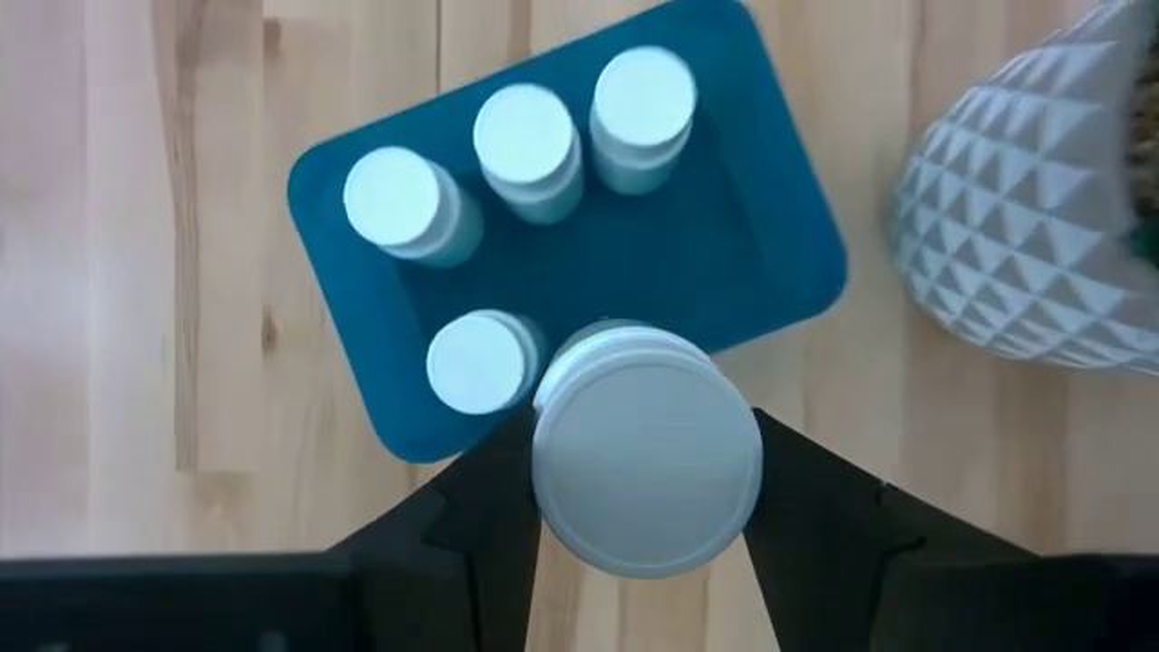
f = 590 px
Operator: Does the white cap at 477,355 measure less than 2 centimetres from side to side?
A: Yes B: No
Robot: B
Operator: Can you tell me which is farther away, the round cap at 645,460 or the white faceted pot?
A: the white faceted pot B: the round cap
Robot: A
